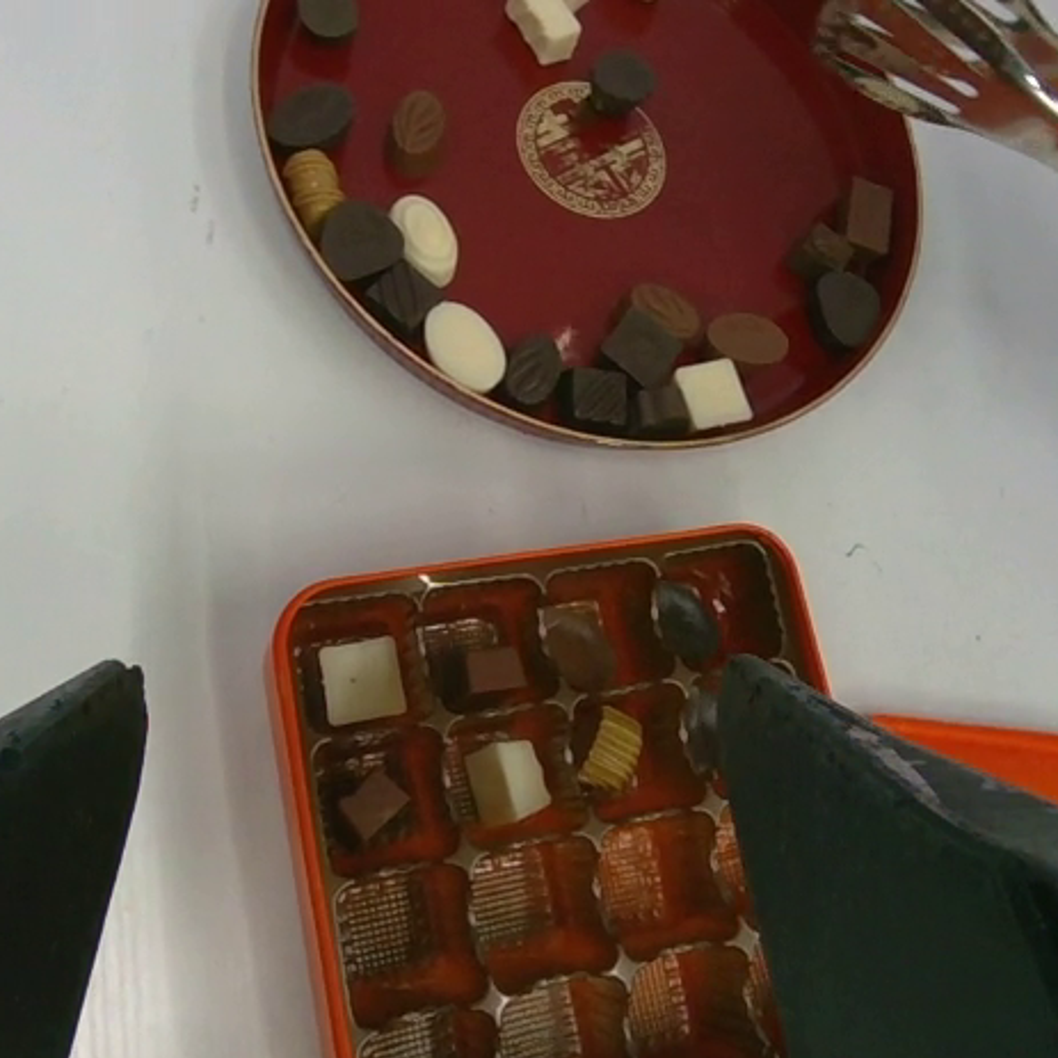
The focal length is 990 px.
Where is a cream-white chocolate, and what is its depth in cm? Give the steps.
Location: (421, 218)
Edges: (413, 195), (443, 286)
Size in pixels = sqrt((443 - 413)**2 + (286 - 195)**2) = 96 px
Physical size ~ 3.9 cm
Depth = focal length * physical size / size in pixels = 990 * 3.9 / 96 = 40.2 cm
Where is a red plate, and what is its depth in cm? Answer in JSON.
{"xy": [750, 138], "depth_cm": 46.1}
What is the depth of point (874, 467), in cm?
43.3
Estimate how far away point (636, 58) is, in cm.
44.7
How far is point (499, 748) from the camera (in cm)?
33.3
